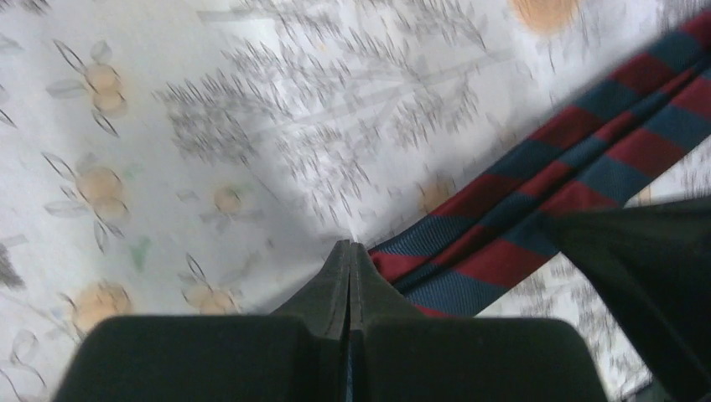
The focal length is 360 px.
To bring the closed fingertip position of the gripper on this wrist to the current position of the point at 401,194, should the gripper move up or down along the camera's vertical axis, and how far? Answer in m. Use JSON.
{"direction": "up", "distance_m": 0.023}

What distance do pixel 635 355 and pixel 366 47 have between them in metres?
0.234

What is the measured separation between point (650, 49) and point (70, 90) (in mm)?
270

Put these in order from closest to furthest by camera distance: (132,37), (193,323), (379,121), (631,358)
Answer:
(193,323), (132,37), (379,121), (631,358)

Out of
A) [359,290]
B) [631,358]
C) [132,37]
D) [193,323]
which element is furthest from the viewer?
[631,358]

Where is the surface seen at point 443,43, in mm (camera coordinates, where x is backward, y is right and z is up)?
(-160, 39, 72)

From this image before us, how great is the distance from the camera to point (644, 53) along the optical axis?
0.633 feet

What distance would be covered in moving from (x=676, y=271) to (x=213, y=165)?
0.156 metres

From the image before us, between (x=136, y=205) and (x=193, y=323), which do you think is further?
(x=136, y=205)

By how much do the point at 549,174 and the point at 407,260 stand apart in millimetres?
85

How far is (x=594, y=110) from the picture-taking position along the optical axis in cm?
18.4

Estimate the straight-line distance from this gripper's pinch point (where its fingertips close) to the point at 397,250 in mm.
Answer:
22

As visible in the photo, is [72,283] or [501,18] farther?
[501,18]

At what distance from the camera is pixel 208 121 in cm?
13.4

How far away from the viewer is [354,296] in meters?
0.091

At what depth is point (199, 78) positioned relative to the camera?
0.132 metres

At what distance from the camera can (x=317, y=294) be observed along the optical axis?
91mm

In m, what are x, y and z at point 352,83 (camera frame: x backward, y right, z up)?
(-0.149, -0.002, 0.050)

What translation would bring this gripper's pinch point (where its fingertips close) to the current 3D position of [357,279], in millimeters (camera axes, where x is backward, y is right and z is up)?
(47, 2, -2)

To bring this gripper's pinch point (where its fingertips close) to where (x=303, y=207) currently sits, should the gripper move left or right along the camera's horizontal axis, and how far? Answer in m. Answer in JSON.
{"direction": "left", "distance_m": 0.020}

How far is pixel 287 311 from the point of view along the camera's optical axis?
0.079 meters

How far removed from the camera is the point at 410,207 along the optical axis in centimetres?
16.1

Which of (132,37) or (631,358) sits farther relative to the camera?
(631,358)

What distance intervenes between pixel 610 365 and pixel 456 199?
0.146 meters

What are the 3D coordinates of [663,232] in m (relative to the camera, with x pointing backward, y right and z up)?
(-0.112, 0.096, -0.009)

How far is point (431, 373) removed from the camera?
3.1 cm

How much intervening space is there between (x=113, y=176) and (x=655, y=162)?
25.7cm
